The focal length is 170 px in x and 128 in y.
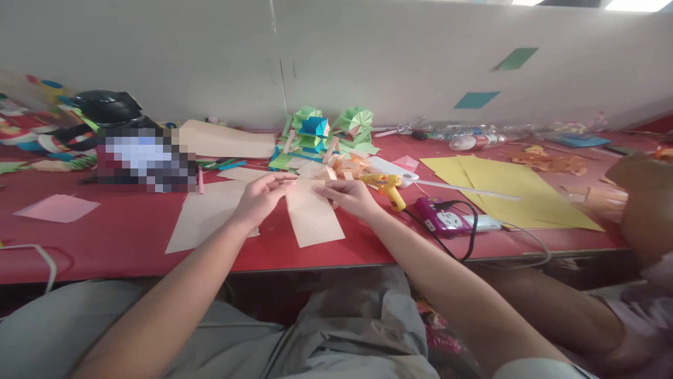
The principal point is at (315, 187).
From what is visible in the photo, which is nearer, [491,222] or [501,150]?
[491,222]

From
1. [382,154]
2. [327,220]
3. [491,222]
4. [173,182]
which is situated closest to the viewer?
[327,220]

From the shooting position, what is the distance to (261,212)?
0.813ft

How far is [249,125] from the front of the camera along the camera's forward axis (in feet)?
2.039

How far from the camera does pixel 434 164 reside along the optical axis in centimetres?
49.5

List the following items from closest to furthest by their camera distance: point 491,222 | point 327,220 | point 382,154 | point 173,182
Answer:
point 327,220, point 491,222, point 173,182, point 382,154

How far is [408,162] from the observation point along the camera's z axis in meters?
0.456

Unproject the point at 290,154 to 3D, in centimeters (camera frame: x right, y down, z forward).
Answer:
(-7.6, -13.4, 49.8)

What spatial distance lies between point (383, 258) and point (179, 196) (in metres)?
0.453

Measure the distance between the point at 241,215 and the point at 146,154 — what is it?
28.9 centimetres

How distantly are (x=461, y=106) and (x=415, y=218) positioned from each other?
1.911 feet

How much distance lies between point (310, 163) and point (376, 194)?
204 mm

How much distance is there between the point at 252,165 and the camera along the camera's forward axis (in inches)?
18.43

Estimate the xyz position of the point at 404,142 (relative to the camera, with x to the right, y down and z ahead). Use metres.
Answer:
(0.325, -0.222, 0.610)

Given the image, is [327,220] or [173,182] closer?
[327,220]

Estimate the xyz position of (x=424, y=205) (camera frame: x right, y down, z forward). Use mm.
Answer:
(225, 48, 344)

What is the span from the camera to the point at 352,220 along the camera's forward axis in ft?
1.052

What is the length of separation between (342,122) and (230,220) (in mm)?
505

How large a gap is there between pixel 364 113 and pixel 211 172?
0.505 metres

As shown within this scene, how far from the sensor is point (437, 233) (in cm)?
30.8

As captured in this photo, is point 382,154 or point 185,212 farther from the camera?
point 382,154

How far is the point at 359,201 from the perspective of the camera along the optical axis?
269 millimetres

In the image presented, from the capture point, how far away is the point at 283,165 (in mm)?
461
